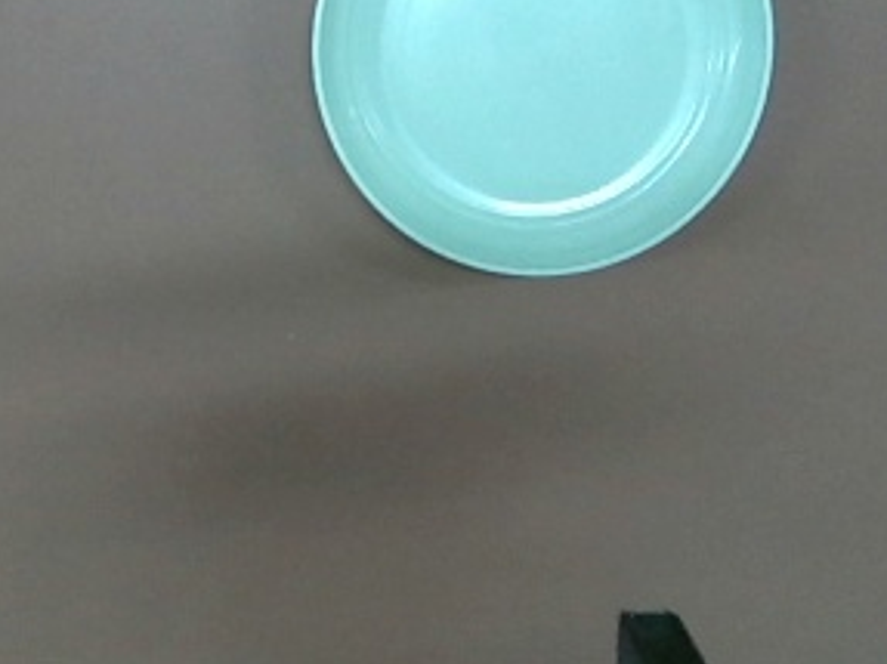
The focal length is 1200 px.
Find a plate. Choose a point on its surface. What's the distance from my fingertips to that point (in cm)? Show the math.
Where the fingertips would meet: pixel (268, 639), depth ≈ 16.4 cm
Plate: pixel (542, 20), depth ≈ 52.9 cm
Ahead = object depth − fingertip depth = 52.9 − 16.4 = 36.5 cm
Right of the fingertips ≈ 9.8 cm
Down from the fingertips ≈ -13.6 cm
Distance = √(ahead² + right² + down²) = √(36.5² + 9.8² + (-13.6)²) = 40.2 cm
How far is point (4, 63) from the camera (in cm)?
54.1
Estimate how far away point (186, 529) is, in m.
0.57
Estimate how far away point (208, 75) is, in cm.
54.1
